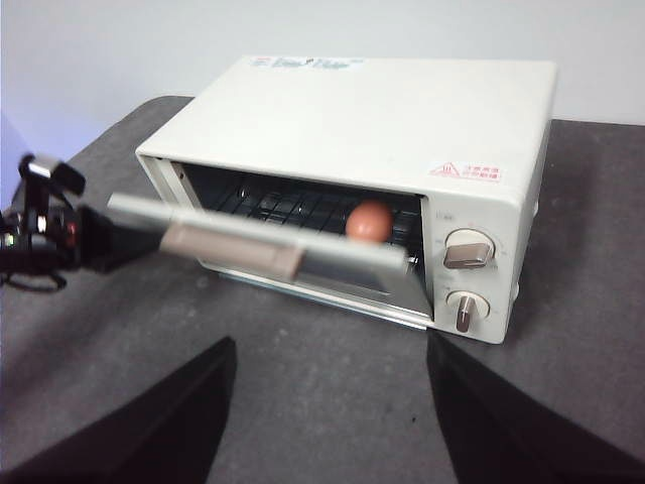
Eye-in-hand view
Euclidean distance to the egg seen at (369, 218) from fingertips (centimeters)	34.1
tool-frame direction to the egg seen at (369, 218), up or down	down
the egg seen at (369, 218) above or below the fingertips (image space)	above
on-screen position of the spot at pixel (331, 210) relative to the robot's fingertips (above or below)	above
